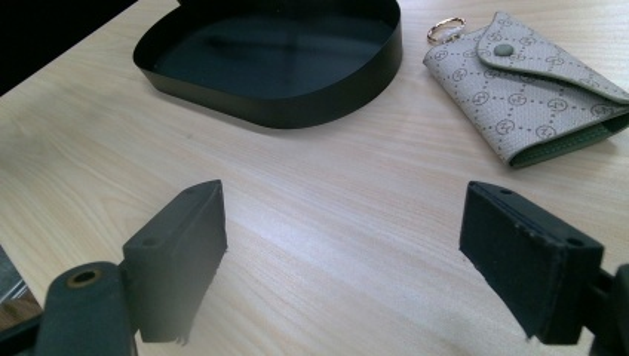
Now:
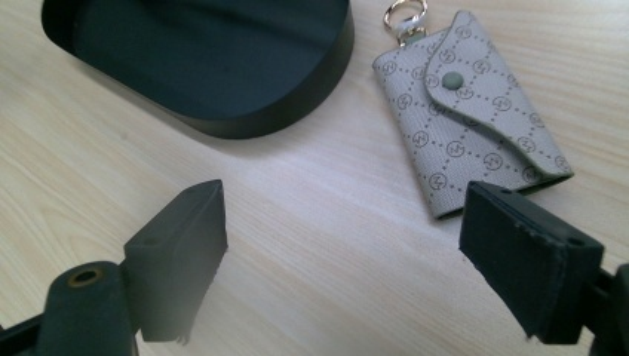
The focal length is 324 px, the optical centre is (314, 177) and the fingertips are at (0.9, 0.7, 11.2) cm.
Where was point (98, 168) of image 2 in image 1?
[162, 162]
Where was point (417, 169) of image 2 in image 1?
[480, 126]
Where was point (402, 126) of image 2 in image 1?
[460, 95]
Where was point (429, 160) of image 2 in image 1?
[492, 113]
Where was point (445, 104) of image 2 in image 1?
[501, 65]
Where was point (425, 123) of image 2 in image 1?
[483, 85]
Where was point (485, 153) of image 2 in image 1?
[548, 99]
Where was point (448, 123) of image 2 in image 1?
[506, 82]
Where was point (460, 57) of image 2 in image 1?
[506, 37]
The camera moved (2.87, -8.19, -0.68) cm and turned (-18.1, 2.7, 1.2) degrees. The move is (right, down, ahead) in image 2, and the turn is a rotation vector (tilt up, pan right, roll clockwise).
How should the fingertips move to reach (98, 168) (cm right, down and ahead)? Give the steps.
Same point in image 1: (162, 162)
Lens distortion: small
Corrected for the turn = (162, 162) rotated by (18.1, -2.7, -1.2) degrees = (130, 56)
Disparity in y = 56 - 168 = -112 px
Pixels from centre = 56 - 177 = -121 px
Depth = (focal length * move down - pixels from centre * move ahead) / disparity = (324 * (-8.19) - (-121) * (-0.68)) / (-112) = (-2653.56 - 82.28) / (-112) = -2735.84 / (-112) = 24.4 cm
Right of the camera = (x - centre x) * depth / focal length = (98 - 314) * 24.4 / 324 = -16.3 cm
Down from the camera = (y - centre y) * depth / focal length = (168 - 177) * 24.4 / 324 = -0.7 cm
Offset = (right, down, depth) - fingertips = (-16.3, -0.7, 24.4) - (0.9, 0.7, 11.2) = (-17.2, -1.4, 13.2) cm
Would closing now pinch that exact spot? no
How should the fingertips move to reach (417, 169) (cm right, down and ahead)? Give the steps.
Same point in image 1: (480, 126)
Lens distortion: small
Corrected for the turn = (480, 126) rotated by (18.1, -2.7, -1.2) degrees = (476, 11)
Disparity in y = 11 - 169 = -158 px
Pixels from centre = 11 - 177 = -166 px
Depth = (focal length * move down - pixels from centre * move ahead) / disparity = (324 * (-8.19) - (-166) * (-0.68)) / (-158) = (-2653.56 - 112.88) / (-158) = -2766.44 / (-158) = 17.5 cm
Right of the camera = (x - centre x) * depth / focal length = (417 - 314) * 17.5 / 324 = 5.6 cm
Down from the camera = (y - centre y) * depth / focal length = (169 - 177) * 17.5 / 324 = -0.4 cm
Offset = (right, down, depth) - fingertips = (5.6, -0.4, 17.5) - (0.9, 0.7, 11.2) = (4.7, -1.1, 6.3) cm
Would closing now pinch that exact spot? no
